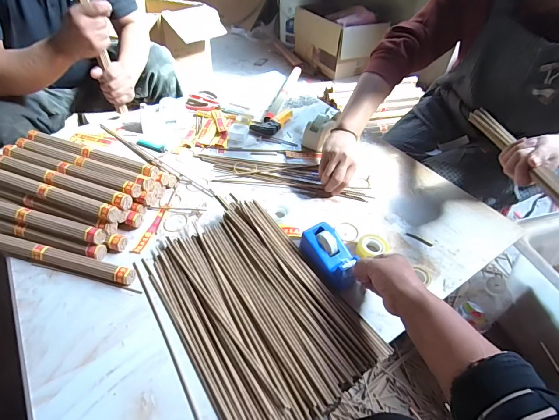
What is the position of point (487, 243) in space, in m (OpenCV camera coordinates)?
(0.356, 0.058, 0.582)

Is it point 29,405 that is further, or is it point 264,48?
point 264,48

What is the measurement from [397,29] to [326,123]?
0.227m

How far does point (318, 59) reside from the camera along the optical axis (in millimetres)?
1970

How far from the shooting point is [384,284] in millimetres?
412

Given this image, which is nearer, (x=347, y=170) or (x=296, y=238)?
(x=296, y=238)

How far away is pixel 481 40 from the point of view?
688 mm

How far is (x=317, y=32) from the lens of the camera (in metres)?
1.909

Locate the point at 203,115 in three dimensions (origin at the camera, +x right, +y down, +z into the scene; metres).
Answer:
(-0.197, -0.244, 0.830)

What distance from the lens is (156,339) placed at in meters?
0.439

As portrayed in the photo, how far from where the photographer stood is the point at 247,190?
655 millimetres

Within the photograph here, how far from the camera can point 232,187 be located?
0.657 meters

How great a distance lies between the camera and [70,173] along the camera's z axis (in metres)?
0.578

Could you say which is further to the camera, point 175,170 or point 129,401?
point 175,170

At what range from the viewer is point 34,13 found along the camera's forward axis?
79.5 cm

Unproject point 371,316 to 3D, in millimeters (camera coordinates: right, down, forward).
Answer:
(132, 154, 481)

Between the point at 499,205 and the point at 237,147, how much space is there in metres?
0.641

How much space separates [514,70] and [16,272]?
976 mm

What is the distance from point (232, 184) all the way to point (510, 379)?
0.513 meters

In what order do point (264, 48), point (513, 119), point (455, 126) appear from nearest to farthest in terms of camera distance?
point (513, 119)
point (455, 126)
point (264, 48)

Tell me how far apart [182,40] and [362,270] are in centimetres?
136.9

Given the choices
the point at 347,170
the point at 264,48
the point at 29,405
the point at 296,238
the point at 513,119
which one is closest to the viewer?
the point at 29,405

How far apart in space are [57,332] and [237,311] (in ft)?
0.834
